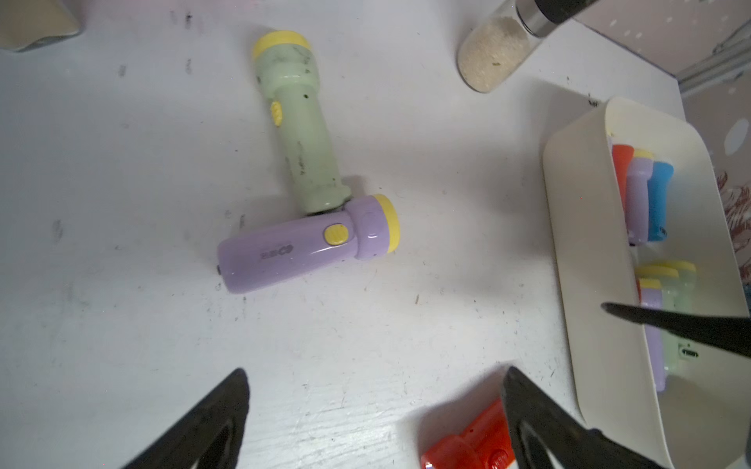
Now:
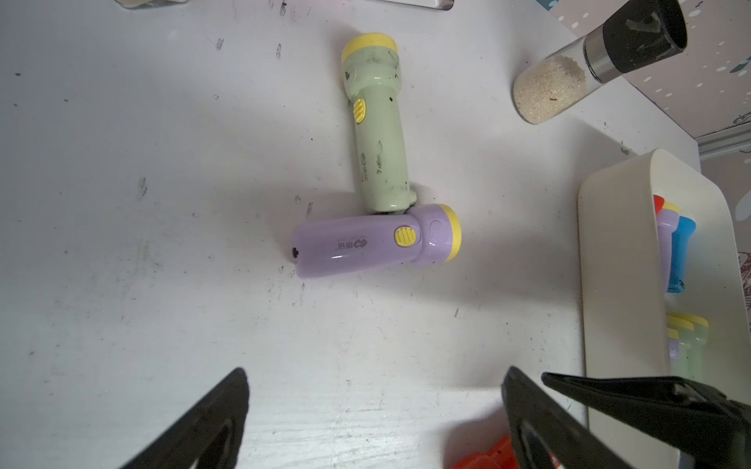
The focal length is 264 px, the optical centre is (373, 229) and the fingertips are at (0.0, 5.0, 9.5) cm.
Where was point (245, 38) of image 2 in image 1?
[149, 59]
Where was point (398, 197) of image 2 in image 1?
[328, 195]
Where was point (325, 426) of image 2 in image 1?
[285, 433]
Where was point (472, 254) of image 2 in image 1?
[428, 237]
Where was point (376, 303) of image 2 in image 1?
[326, 304]
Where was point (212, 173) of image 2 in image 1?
[130, 203]
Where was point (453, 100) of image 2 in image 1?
[391, 82]
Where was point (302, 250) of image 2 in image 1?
[224, 267]
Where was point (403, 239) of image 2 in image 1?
[333, 238]
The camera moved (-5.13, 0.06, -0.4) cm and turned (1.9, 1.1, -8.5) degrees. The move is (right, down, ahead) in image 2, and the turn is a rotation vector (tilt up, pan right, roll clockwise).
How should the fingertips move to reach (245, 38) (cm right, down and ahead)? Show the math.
Match in image 1: (149, 59)
Lens distortion: small
Corrected for the turn = (149, 59) rotated by (-1.9, -1.1, 8.5) degrees = (172, 38)
Parallax in x = 172 − 245 = -73 px
Pixels from centre = 172 − 373 = -201 px
Depth = (focal length × move right − pixels from centre × move ahead) / parallax = (264 × (-5.13) − (-201) × (-0.4)) / (-73) = (-1354.32 − 80.4) / (-73) = -1434.72 / (-73) = 19.7 cm
Right of the camera ≈ -9.6 cm
Down from the camera ≈ -13.4 cm
Offset = (right, down, depth) − fingertips = (-9.6, -13.4, 19.7) − (0.0, 5.0, 9.5) = (-9.6, -18.4, 10.2) cm
Between the fingers? no
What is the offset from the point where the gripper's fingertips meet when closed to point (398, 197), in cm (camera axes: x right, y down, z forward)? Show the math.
Match in image 1: (328, 195)
Lens distortion: small
Corrected for the turn = (328, 195) rotated by (-1.9, -1.1, 8.5) degrees = (328, 197)
Parallax in x = 328 − 398 = -70 px
Pixels from centre = 328 − 373 = -45 px
Depth = (focal length × move right − pixels from centre × move ahead) / parallax = (264 × (-5.13) − (-45) × (-0.4)) / (-70) = (-1354.32 − 18) / (-70) = -1372.32 / (-70) = 19.6 cm
Right of the camera ≈ 1.8 cm
Down from the camera ≈ -2.2 cm
Offset = (right, down, depth) − fingertips = (1.8, -2.2, 19.6) − (0.0, 5.0, 9.5) = (1.8, -7.2, 10.1) cm
Between the fingers? no
